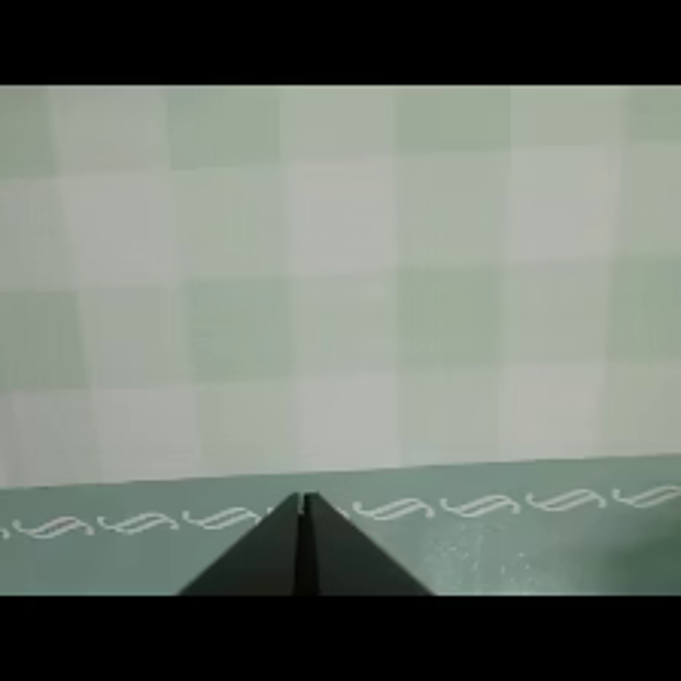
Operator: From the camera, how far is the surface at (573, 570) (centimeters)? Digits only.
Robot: 30.7
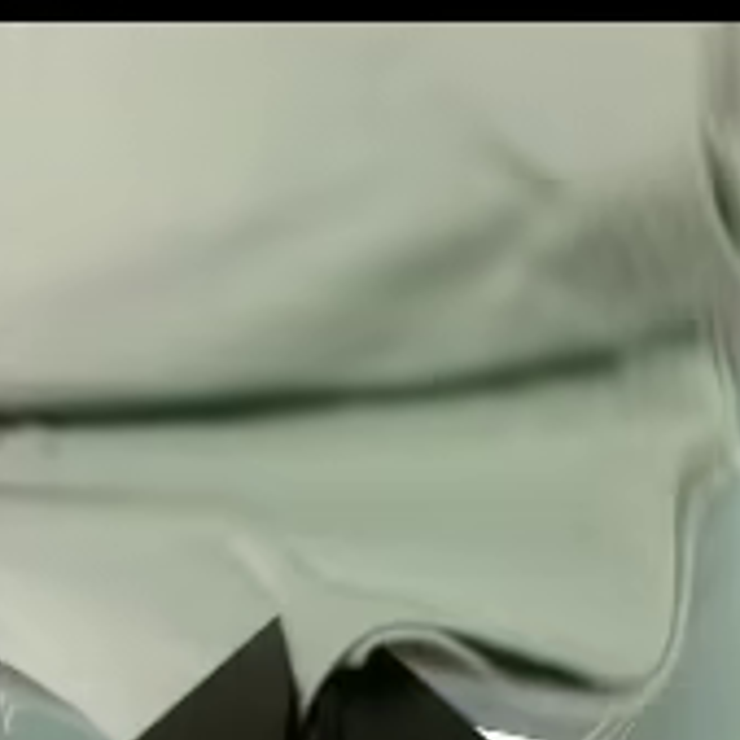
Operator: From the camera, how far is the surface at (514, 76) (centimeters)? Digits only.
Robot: 23.4
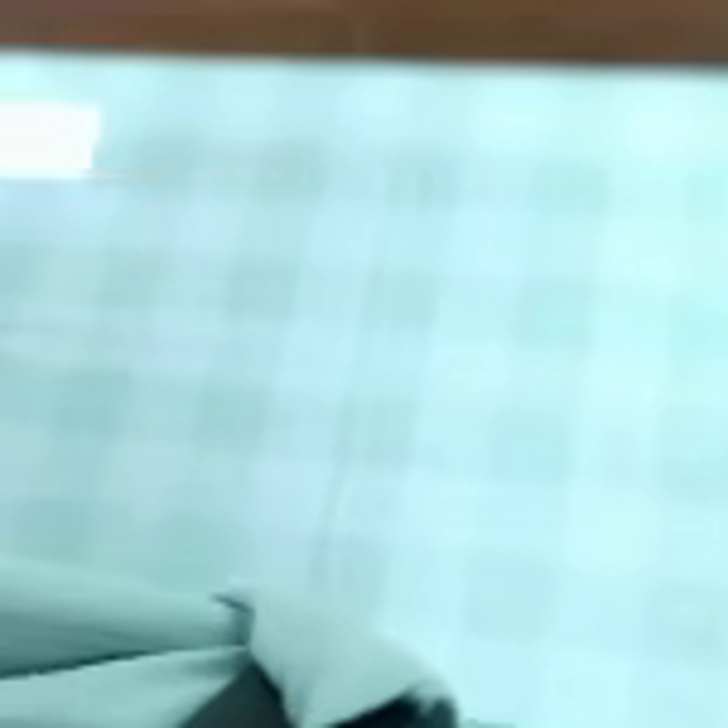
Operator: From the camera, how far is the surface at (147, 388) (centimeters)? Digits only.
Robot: 58.1
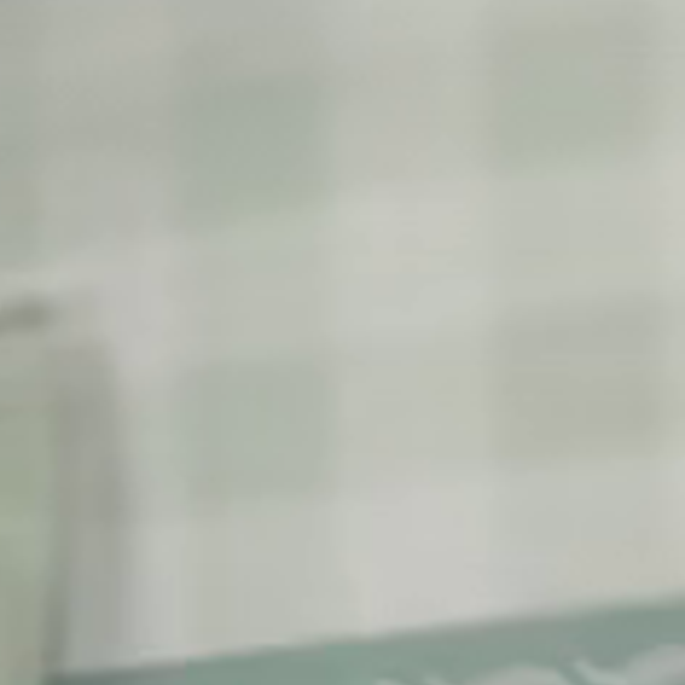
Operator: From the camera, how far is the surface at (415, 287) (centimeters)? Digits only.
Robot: 36.0
